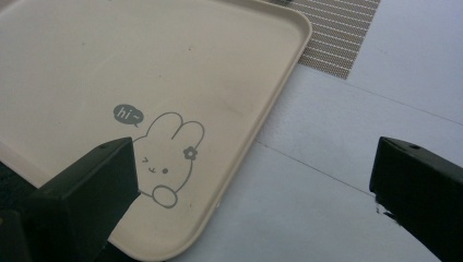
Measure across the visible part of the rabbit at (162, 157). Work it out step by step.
True size ~ 7.0 cm
Edges: (146, 194), (181, 116)
Size in pixels = sqrt((181 - 146)**2 + (194 - 116)**2) = 85 px
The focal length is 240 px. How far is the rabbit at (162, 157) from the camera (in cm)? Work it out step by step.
Depth = focal length * true size / size in pixels = 240 * 7.0 / 85 = 19.8 cm
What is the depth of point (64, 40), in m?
0.271
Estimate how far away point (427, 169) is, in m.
0.070
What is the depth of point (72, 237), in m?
0.056
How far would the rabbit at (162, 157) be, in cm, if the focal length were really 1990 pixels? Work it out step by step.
Depth = focal length * true size / size in pixels = 1990 * 7.0 / 85 = 163.9 cm
